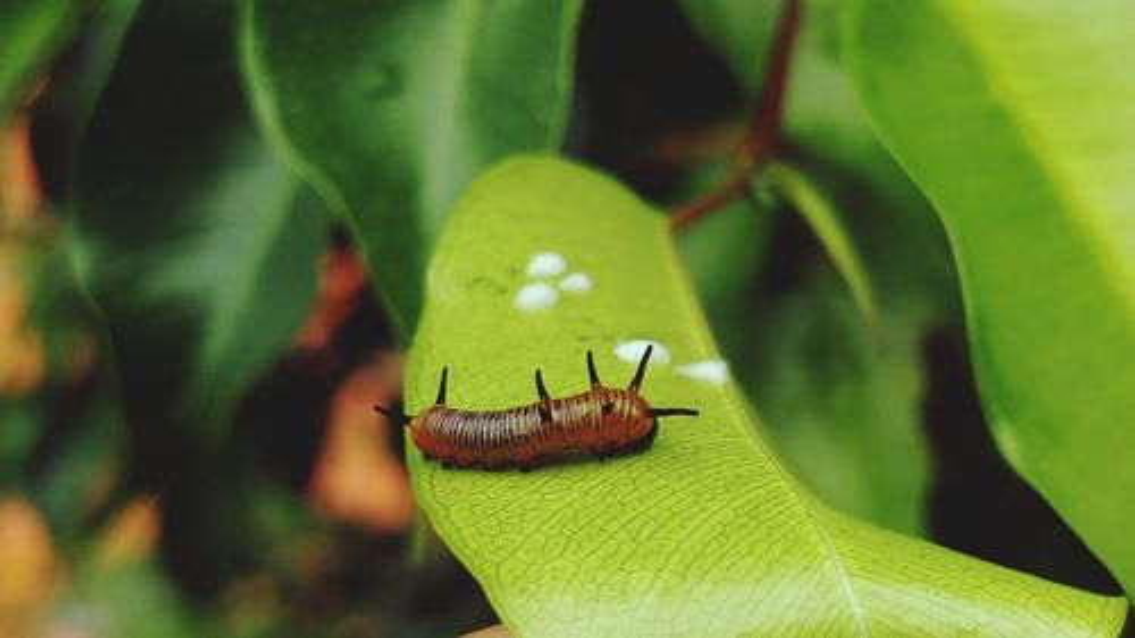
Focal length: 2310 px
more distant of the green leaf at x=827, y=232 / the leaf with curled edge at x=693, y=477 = the green leaf
